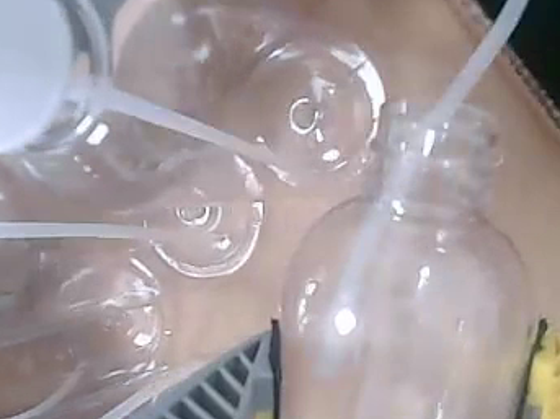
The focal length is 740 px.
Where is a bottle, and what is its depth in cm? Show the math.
Position in the image: (407, 344)
Edge pixels: (282, 369), (514, 392)
Size in pixels = √((514 - 282)² + (392 - 369)²) = 233 px
Real size ≈ 3.9 cm
Depth = focal length × real size / size in pixels = 740 × 3.9 / 233 = 12.4 cm
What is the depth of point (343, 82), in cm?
20.7
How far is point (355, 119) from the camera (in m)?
0.207
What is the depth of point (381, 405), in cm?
11.8
